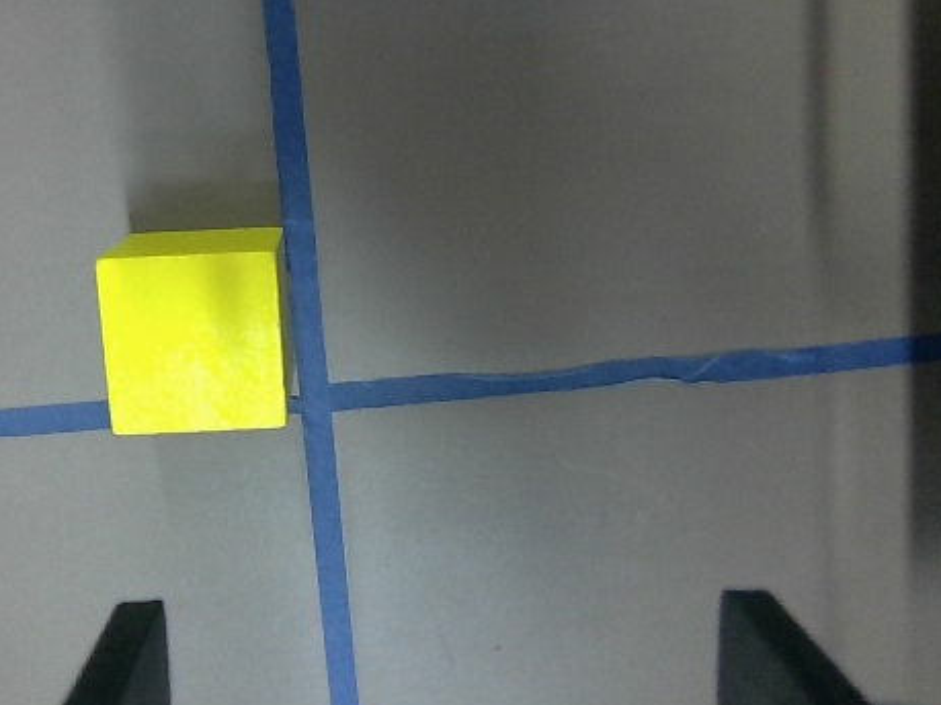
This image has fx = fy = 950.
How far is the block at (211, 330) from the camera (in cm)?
26.2
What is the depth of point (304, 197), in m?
0.308
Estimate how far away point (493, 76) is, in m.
0.303
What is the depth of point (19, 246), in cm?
30.8
